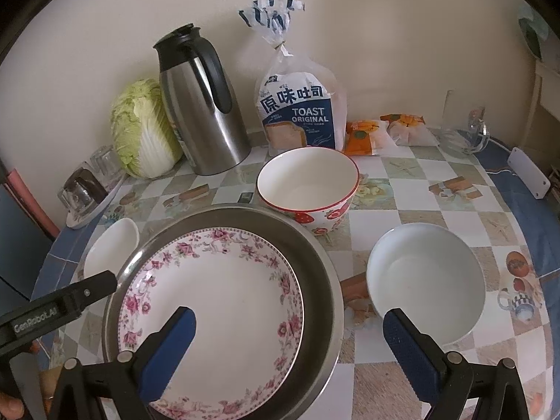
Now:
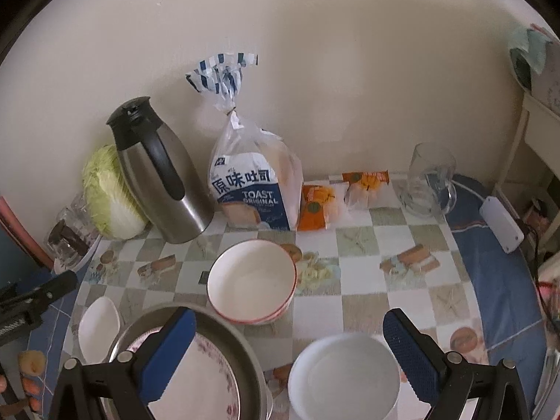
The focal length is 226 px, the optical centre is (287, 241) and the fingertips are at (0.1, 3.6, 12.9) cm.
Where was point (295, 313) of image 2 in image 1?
[351, 226]
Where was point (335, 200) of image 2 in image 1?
[380, 130]
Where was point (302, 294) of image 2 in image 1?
[357, 208]
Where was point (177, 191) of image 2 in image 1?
[225, 102]
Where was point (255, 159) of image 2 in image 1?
[308, 77]
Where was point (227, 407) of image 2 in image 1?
[280, 326]
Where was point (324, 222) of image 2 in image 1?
[371, 148]
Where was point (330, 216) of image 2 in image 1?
[376, 142]
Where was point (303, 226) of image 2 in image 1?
[349, 152]
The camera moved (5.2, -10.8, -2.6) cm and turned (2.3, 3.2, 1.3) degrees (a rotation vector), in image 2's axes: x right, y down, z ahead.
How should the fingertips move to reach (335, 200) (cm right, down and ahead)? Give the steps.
In image 1: (380, 130)
Lens distortion: too large to triangulate
Depth ≈ 35.7 cm
Right of the camera ≈ 7.9 cm
Down from the camera ≈ -6.7 cm
From the fingertips = (right, down, depth) - fingertips = (7.9, -6.7, 35.7) - (0.1, 3.6, 12.9) = (7.8, -10.3, 22.8) cm
Between the fingers? no
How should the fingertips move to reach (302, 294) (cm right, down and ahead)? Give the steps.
In image 1: (357, 208)
Lens distortion: small
Without the rotation = (357, 208) rotated by (-2.3, -3.2, -1.3) degrees = (342, 216)
Disparity in y = 216 - 294 = -78 px
Pixels from centre = 216 - 241 = -25 px
Depth = (focal length * move down - pixels from centre * move ahead) / disparity = (226 * (-10.8) - (-25) * (-2.6)) / (-78) = (-2440.8 - 65) / (-78) = -2505.8 / (-78) = 32.1 cm
Right of the camera = (x - centre x) * depth / focal length = (302 - 287) * 32.1 / 226 = 2.1 cm
Down from the camera = (y - centre y) * depth / focal length = (294 - 241) * 32.1 / 226 = 7.5 cm
From the fingertips = (right, down, depth) - fingertips = (2.1, 7.5, 32.1) - (0.1, 3.6, 12.9) = (2.0, 3.9, 19.2) cm
Between the fingers? no
